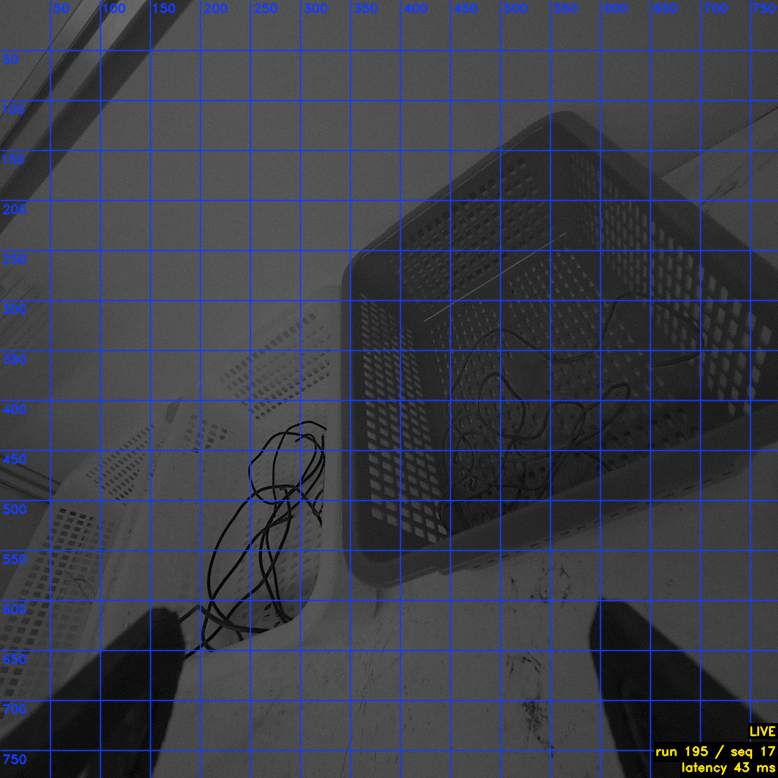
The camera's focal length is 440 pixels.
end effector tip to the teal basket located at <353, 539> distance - 18cm
